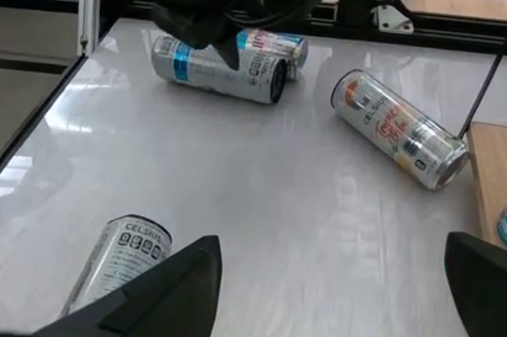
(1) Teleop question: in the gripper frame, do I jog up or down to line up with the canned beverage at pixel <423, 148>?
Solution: down
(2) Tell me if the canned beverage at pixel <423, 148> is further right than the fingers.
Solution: yes
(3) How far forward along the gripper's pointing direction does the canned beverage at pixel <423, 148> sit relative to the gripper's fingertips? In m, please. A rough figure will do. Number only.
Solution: 0.28
